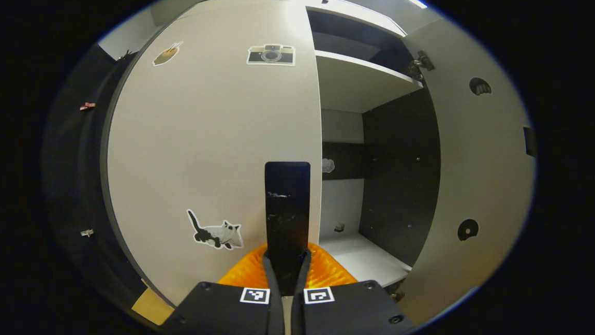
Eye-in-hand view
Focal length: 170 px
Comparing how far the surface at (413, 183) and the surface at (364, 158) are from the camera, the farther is the surface at (364, 158).
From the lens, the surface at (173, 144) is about 5 inches away.
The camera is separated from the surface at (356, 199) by 19 inches.
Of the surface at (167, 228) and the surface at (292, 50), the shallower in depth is the surface at (167, 228).
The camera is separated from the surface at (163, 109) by 4 inches.
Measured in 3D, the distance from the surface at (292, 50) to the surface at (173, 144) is 6 inches.
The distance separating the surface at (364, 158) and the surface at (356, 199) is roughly 6 inches.
